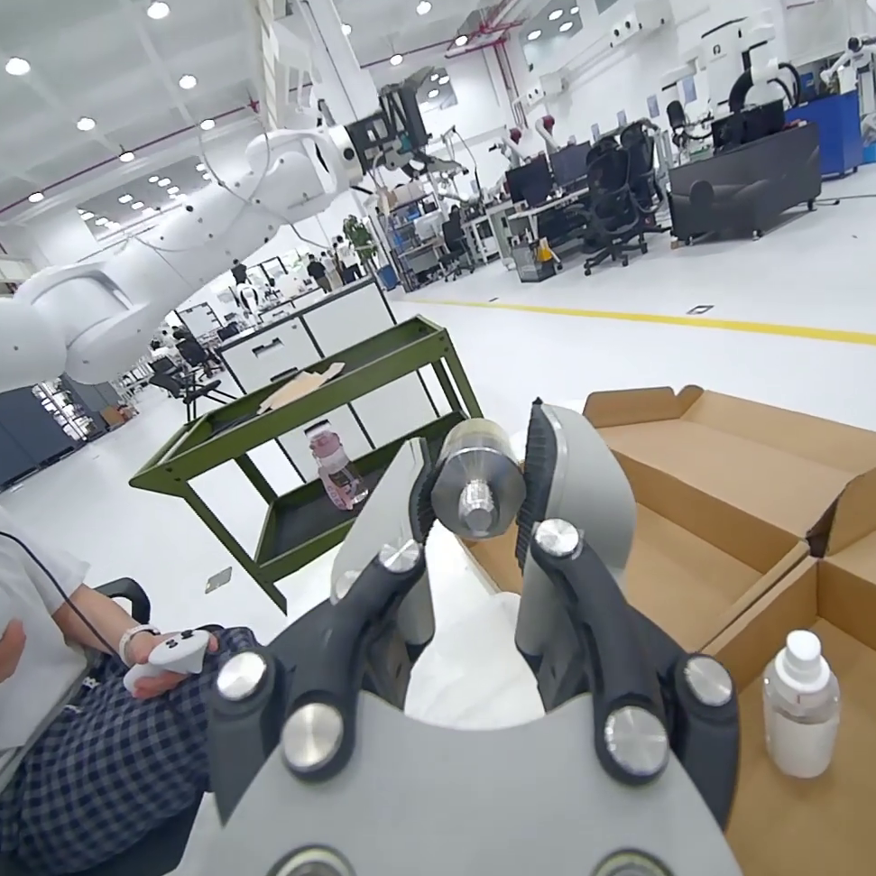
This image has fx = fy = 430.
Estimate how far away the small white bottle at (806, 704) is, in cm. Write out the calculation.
True size ≈ 3.9 cm
Edge pixels: (763, 704), (840, 704)
Size in pixels = 840 - 763 = 77 px
Distance from the camera = focal length · true size / size in pixels = 430 · 3.9 / 77 = 21.8 cm
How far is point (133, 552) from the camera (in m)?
2.481
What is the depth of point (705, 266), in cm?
320.4
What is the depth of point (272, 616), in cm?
158.0
